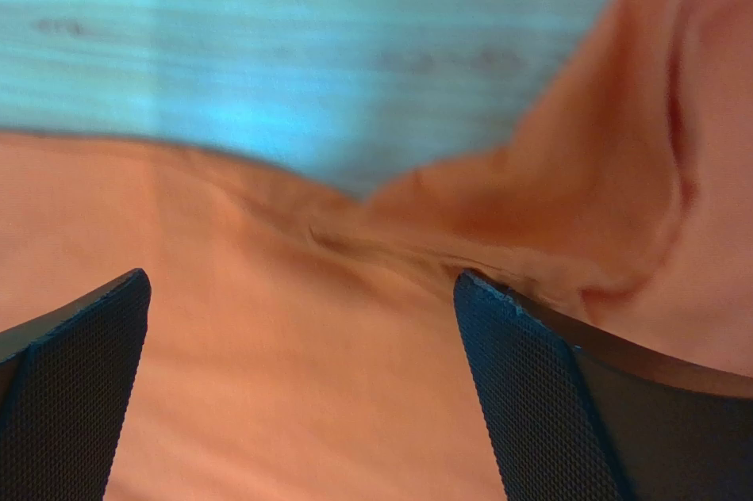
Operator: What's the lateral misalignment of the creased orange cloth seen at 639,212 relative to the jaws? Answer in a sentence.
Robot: The left-right offset of the creased orange cloth seen at 639,212 with respect to the end effector is 3.6 in right.
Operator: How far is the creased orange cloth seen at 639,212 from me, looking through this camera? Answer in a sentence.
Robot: As far as I can tell, the creased orange cloth seen at 639,212 is 5.4 in from the camera.
